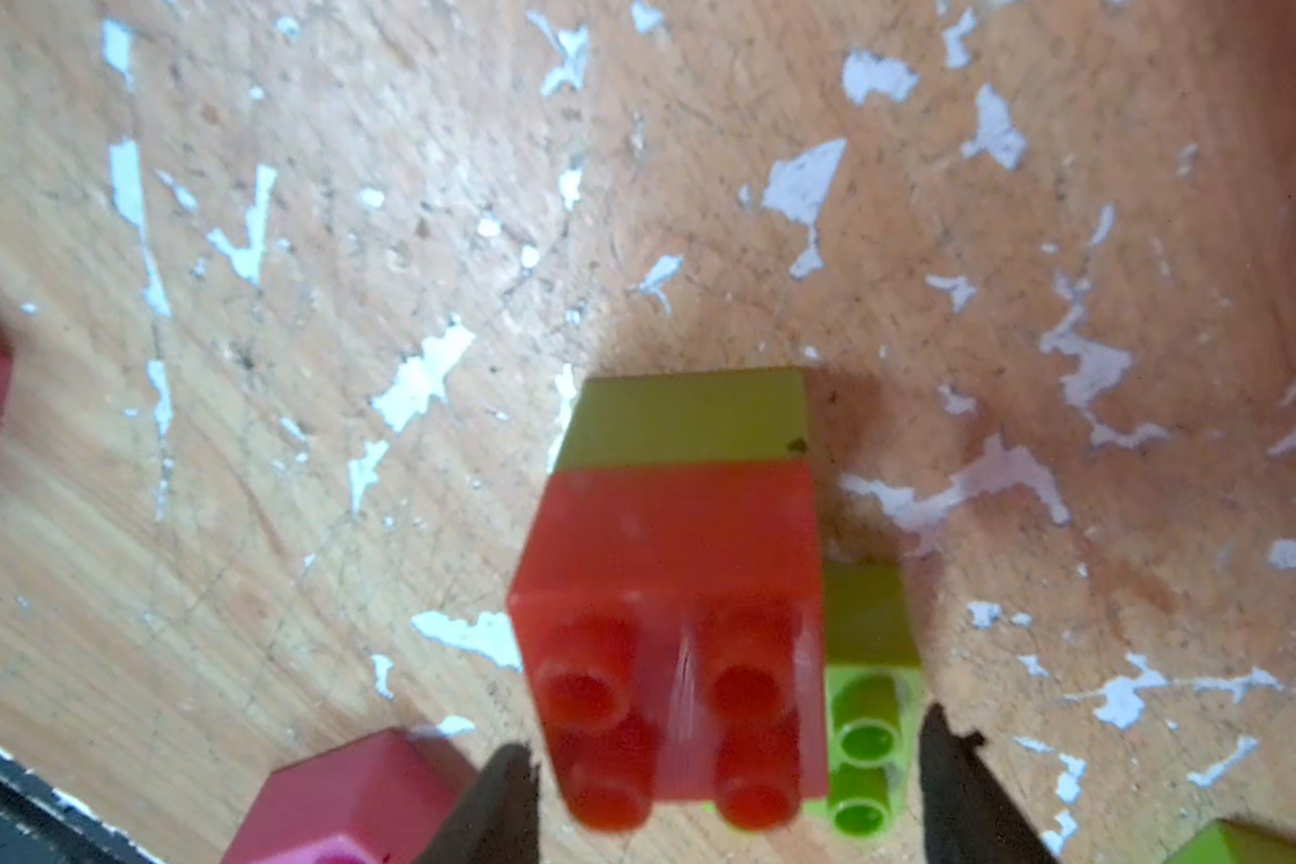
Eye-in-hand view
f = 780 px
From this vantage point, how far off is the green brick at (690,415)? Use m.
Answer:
~0.100 metres
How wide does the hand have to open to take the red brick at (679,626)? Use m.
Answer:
~0.030 metres
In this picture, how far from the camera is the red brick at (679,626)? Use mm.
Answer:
~77 millimetres
